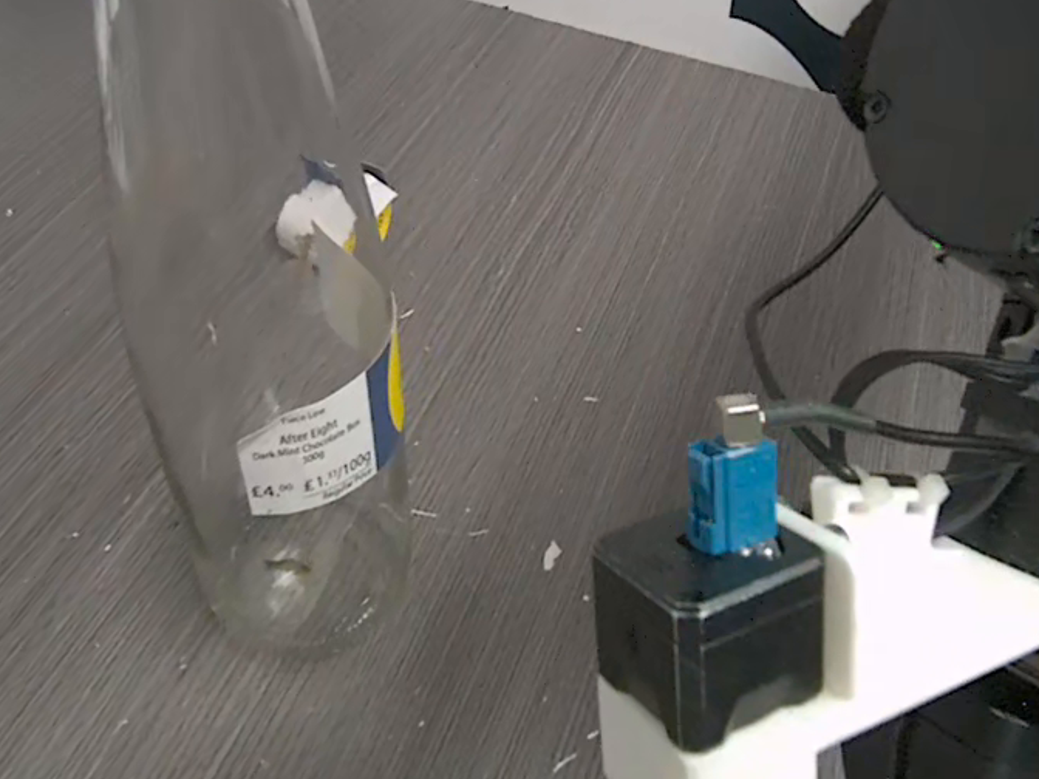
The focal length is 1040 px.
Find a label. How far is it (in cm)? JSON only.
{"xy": [327, 449], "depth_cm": 29.9}
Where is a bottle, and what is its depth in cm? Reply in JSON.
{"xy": [243, 210], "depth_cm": 25.4}
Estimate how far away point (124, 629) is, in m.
0.368
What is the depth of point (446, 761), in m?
0.348
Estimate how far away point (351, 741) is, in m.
0.349
